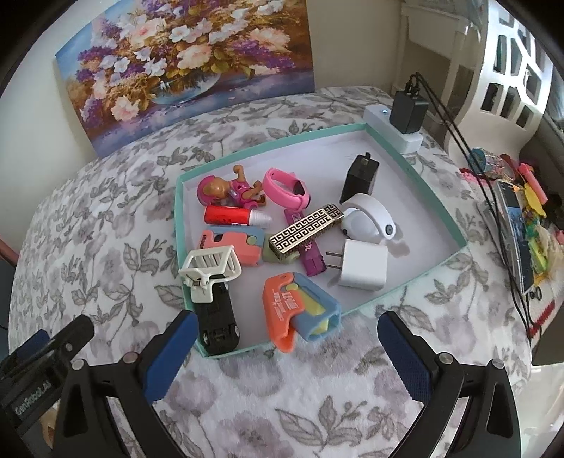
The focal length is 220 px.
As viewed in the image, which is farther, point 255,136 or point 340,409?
point 255,136

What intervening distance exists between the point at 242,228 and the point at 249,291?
2.57 inches

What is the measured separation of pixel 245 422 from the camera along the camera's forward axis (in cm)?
15.2

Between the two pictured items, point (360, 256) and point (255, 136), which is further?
point (255, 136)

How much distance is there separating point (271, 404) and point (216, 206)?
20.8 cm

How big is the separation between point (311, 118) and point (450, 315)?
0.374 meters

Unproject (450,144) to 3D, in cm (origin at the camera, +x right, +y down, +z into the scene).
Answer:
(30.9, -19.5, 28.4)

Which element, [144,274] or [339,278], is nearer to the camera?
[339,278]

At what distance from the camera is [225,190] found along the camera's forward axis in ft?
0.768

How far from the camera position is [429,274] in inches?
7.91

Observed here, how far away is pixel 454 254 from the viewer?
198 millimetres

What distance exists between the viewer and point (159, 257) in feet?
0.784

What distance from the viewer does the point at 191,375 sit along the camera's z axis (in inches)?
6.90

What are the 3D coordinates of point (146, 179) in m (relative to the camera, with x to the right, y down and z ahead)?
(-0.245, -0.120, 0.311)

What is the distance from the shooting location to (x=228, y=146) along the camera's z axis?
0.320 metres

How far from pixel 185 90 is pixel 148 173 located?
21.2cm

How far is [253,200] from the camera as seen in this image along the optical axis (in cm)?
24.4
